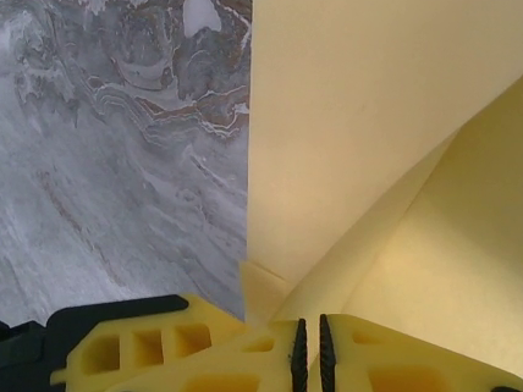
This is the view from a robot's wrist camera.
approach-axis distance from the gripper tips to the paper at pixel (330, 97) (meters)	0.051
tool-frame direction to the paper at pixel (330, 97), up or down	up
